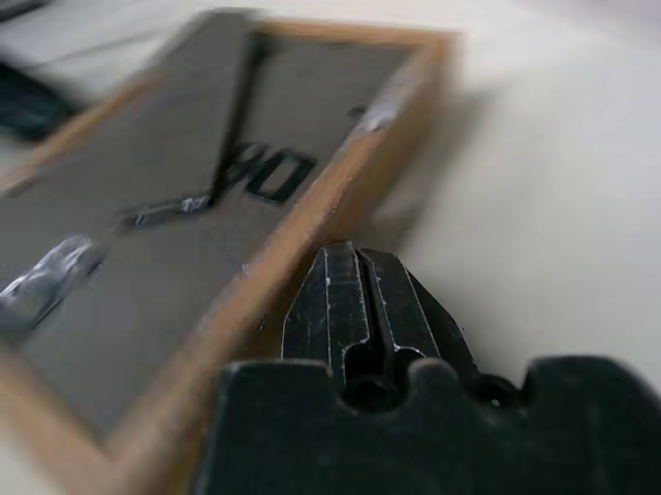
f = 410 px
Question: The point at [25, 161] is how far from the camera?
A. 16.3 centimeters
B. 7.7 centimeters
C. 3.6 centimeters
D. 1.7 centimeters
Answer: A

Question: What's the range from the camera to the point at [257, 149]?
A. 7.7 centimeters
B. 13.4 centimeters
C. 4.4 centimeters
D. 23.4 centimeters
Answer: B

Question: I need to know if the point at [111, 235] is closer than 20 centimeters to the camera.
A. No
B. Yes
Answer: B

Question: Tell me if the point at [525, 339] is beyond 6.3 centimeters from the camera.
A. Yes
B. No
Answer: A

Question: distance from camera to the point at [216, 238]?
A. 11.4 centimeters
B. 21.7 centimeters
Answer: A

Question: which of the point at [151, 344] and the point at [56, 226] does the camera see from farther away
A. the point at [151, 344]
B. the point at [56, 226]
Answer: B

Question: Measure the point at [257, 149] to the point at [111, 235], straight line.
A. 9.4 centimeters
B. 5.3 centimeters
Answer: B

